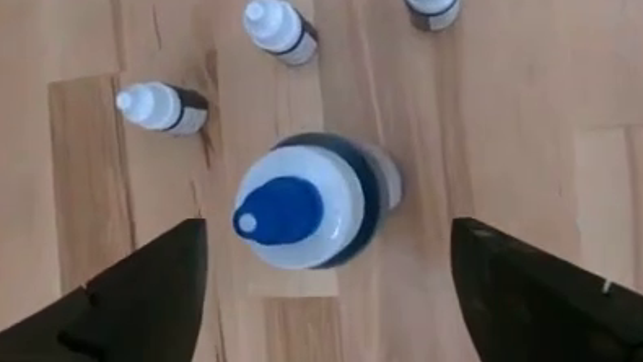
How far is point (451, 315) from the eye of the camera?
0.200 m

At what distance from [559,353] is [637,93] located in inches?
5.62

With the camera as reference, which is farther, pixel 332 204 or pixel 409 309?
pixel 409 309

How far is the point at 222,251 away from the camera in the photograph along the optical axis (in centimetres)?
22.0

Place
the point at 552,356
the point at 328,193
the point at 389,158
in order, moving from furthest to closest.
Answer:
1. the point at 389,158
2. the point at 328,193
3. the point at 552,356

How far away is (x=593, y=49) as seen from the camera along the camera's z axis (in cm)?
18.6

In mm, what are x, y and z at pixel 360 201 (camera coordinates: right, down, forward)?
(8, 4, 119)

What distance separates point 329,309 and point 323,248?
10.4 cm

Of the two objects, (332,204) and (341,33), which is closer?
(332,204)

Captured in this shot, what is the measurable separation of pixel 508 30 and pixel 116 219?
17.9cm

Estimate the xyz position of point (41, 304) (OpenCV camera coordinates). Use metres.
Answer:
(-0.132, 0.058, 0.242)

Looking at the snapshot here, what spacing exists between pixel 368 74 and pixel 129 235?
0.412 ft

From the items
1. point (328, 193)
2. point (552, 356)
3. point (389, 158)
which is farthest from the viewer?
point (389, 158)

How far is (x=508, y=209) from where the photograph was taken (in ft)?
0.638

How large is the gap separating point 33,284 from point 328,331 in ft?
0.468

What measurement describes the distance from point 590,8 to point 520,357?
148 millimetres

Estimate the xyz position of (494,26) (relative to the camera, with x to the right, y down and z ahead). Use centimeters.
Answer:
(6.2, -5.6, 19.3)

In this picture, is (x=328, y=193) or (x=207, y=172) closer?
(x=328, y=193)

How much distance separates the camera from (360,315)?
0.682ft

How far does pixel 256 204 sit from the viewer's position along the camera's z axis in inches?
4.11

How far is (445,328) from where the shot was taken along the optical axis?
201mm

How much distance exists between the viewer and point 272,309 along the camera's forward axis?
0.216 m

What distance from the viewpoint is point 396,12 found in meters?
0.201
